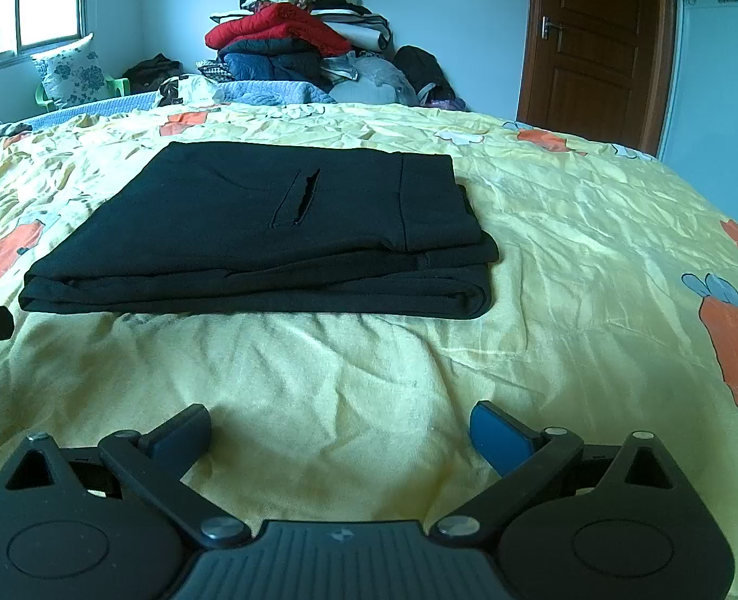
the depth at the point at (150, 37)? A rough figure will do.
Answer: 7 feet or so.
Need the closer of the black pants @ (260, 234) and the point at (458, 103) to the camera.
Answer: The black pants @ (260, 234), by the look of it.
Which of these two is further from the camera: the bed @ (588, 254), the point at (235, 403)?
Answer: The bed @ (588, 254) is farther.
Tell me if the point at (314, 42) is nearer to the camera than 3.9 feet.
Answer: no
